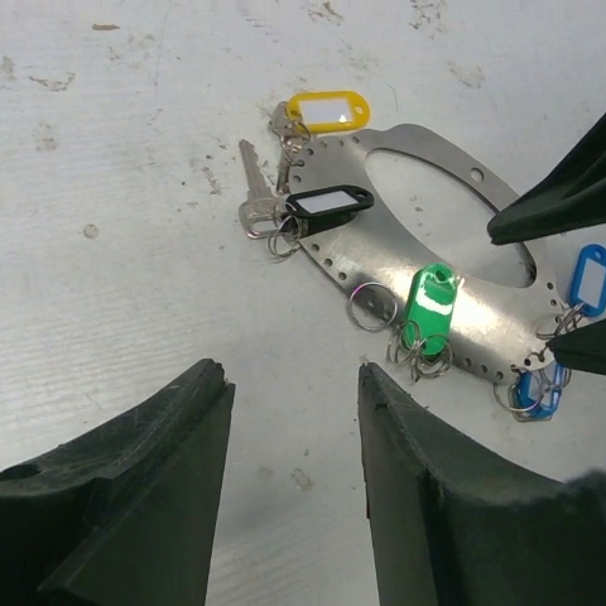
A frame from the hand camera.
Prompt: Tell me the x, y, z offset in millimeters from the gripper's fingertips to the green-tagged key, along camera axes x right, y down, z forward.
Response: (69, -30, 125)

Prompt: Position of the yellow tag w.r.t. the fingertips, camera axes x right, y down, z forward, in millimeters.
Response: (20, -124, 145)

